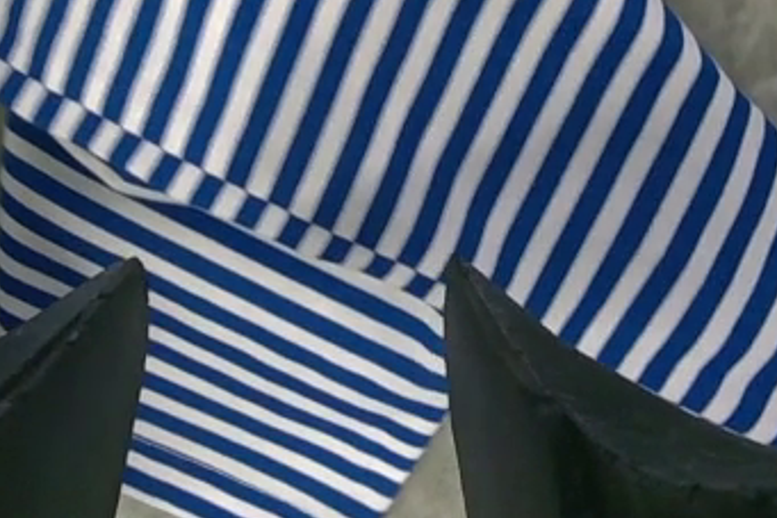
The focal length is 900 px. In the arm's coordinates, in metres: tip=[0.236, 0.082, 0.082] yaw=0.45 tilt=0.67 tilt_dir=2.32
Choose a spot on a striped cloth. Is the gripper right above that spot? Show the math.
Striped cloth: at (308, 42)
Going straight down, the gripper lands at: (348, 216)
Error right in the picture ≈ -0.008 m
Error up in the picture ≈ 0.037 m
Picture right, in the arm's axes = (cos(yaw), sin(yaw)) = (cos(0.45), sin(0.45)) = (0.900, 0.435)
Picture up, in the arm's axes = (-sin(yaw), cos(yaw)) = (-0.435, 0.900)
Move = error right × picture right + error up × picture up = -0.008 × (0.900, 0.435) + 0.037 × (-0.435, 0.900) = (-0.023, 0.030) m
Target = tip + move = (0.236, 0.082) + (-0.023, 0.030) = (0.213, 0.112) m
Distance to move = √((-0.023)² + 0.030²) = 0.038 m
Lined up (within 0.02 m)? 0.038 ≥ 0.02, so no
